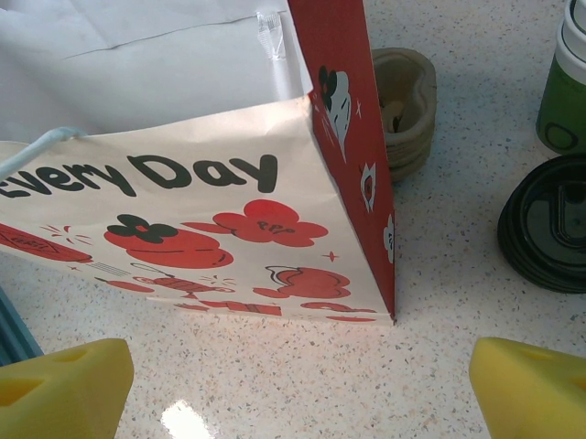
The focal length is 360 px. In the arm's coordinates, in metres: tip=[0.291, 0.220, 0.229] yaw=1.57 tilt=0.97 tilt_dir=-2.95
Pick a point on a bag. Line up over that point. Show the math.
Bag: at (224, 185)
Going straight down, the gripper lands at: (376, 393)
Offset right in the picture: about -0.017 m
Offset up in the picture: about 0.044 m
Picture right, in the arm's axes = (cos(yaw), sin(yaw)) = (cos(1.57), sin(1.57)) = (0.001, 1.000)
Picture up, in the arm's axes = (-sin(yaw), cos(yaw)) = (-1.000, 0.001)
Move = offset right * picture right + offset up * picture up = -0.017 * (0.001, 1.000) + 0.044 * (-1.000, 0.001) = (-0.044, -0.017) m
New position = tip + move = (0.291, 0.220) + (-0.044, -0.017) = (0.247, 0.203) m
Distance to move = sqrt((-0.044)^2 + (-0.017)^2) = 0.047 m
Already lined up (within 0.02 m)? 0.047 >= 0.02, so no
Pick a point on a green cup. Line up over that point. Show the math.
Green cup: at (562, 112)
Going straight down, the gripper lands at: (376, 393)
Offset right in the picture: about 0.166 m
Offset up in the picture: about 0.184 m
Picture right, in the arm's axes = (cos(yaw), sin(yaw)) = (cos(1.57), sin(1.57)) = (0.001, 1.000)
Picture up, in the arm's axes = (-sin(yaw), cos(yaw)) = (-1.000, 0.001)
Move = offset right * picture right + offset up * picture up = 0.166 * (0.001, 1.000) + 0.184 * (-1.000, 0.001) = (-0.184, 0.166) m
New position = tip + move = (0.291, 0.220) + (-0.184, 0.166) = (0.107, 0.386) m
Distance to move = sqrt((-0.184)^2 + 0.166^2) = 0.248 m
Already lined up (within 0.02 m)? 0.248 >= 0.02, so no
